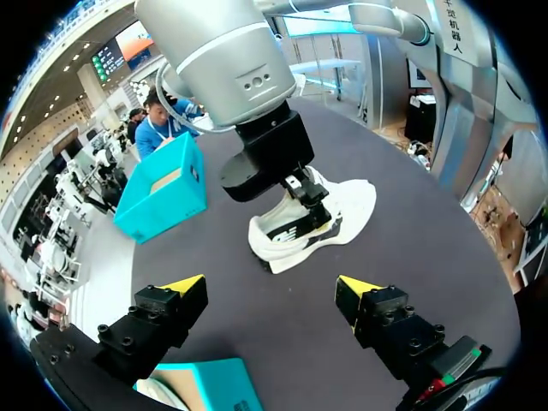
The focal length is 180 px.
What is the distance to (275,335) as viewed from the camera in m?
0.269

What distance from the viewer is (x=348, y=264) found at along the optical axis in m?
0.319

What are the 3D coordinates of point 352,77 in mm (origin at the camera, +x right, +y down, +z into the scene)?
(1246, -2059, 2057)

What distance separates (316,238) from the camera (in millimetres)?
316

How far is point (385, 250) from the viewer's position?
1.016 feet

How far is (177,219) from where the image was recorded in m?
0.504

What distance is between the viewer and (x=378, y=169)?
1.452ft

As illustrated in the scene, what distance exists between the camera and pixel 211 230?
46.1 cm

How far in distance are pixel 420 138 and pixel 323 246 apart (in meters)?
2.113

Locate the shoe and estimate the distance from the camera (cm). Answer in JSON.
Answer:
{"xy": [351, 210], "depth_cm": 32.3}

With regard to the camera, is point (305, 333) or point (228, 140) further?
point (228, 140)

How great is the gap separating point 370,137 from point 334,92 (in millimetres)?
3158

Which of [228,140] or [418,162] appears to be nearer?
[228,140]

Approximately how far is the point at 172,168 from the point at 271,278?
0.689 meters

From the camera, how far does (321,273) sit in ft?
1.061

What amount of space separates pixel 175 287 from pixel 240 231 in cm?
35.8

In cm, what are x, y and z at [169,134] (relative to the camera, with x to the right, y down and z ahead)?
(-76.0, -55.3, 109.9)

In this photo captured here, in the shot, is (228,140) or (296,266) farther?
(228,140)
